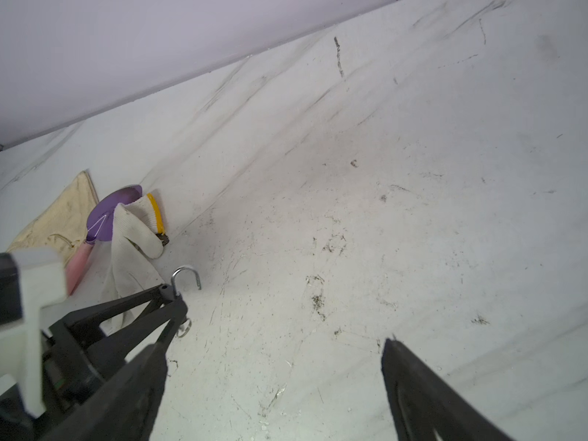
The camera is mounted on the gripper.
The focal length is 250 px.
Prompt: So how far away from us is pixel (456, 253) in this picture?
Response: The image puts pixel (456, 253) at a depth of 11.1 inches.

Prompt: please estimate depth for pixel (118, 311)
Response: Pixel (118, 311) is at a depth of 8.1 inches.

Prompt: Report the point-to-point distance between pixel (291, 36) and pixel (456, 253).
Response: The distance separating pixel (291, 36) and pixel (456, 253) is roughly 15.2 inches.

